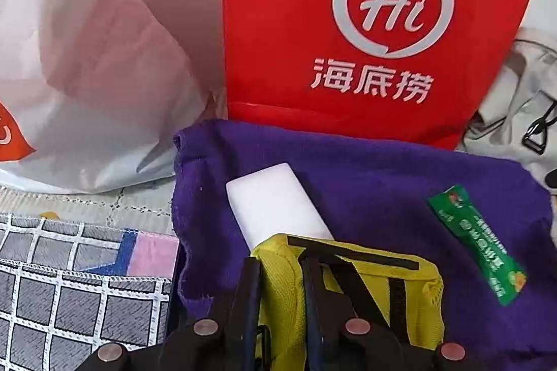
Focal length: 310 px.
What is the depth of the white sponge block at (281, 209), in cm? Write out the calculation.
Physical size ≈ 5.1 cm
Opposite edges: (239, 226), (309, 199)
Apparent size = √((309 − 239)² + (226 − 199)²) = 75 px
Depth = focal length × physical size ÷ apparent size = 310 × 5.1 ÷ 75 = 21.1 cm
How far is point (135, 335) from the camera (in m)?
0.177
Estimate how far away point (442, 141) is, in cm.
26.6
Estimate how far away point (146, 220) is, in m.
0.231
